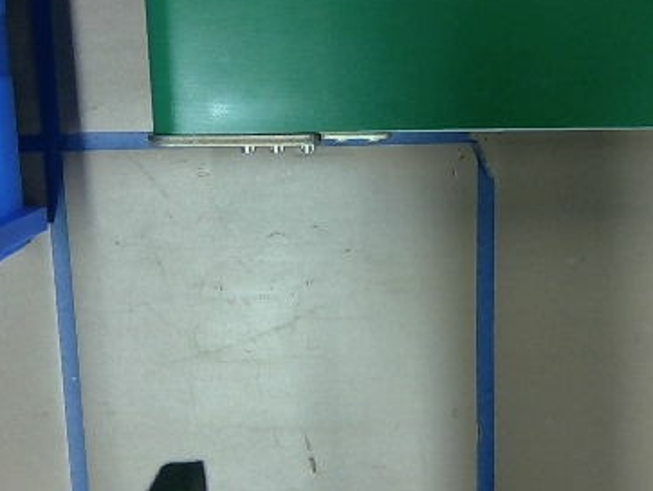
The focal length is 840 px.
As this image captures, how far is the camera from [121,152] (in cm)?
47.0

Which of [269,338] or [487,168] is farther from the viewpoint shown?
[269,338]

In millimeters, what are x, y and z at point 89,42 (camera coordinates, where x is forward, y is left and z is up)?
(457, 127, 110)

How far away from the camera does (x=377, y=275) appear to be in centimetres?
47.5

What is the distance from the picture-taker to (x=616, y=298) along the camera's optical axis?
466 millimetres

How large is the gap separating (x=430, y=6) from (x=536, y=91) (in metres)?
0.06

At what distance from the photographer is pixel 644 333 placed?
46.9cm

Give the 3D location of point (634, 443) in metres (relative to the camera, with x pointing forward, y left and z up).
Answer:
(0.485, -0.180, -0.116)

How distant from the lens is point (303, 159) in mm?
462

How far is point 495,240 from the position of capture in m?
0.46

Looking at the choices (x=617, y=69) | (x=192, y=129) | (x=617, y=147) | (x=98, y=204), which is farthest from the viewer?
(x=98, y=204)

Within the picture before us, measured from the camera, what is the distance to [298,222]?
0.47 metres

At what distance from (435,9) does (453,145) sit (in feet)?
0.33

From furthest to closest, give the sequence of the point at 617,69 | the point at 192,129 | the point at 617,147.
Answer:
the point at 617,147, the point at 192,129, the point at 617,69

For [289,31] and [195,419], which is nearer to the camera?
[289,31]

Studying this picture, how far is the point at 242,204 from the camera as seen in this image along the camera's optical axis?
18.57 inches

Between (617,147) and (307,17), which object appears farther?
(617,147)

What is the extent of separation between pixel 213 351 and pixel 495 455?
175 millimetres

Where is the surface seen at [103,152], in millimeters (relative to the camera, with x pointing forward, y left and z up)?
(471, 122, 52)

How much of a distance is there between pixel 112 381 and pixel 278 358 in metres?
0.10

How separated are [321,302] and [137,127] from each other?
0.14m

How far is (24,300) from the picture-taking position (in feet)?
1.63

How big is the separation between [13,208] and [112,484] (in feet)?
0.57
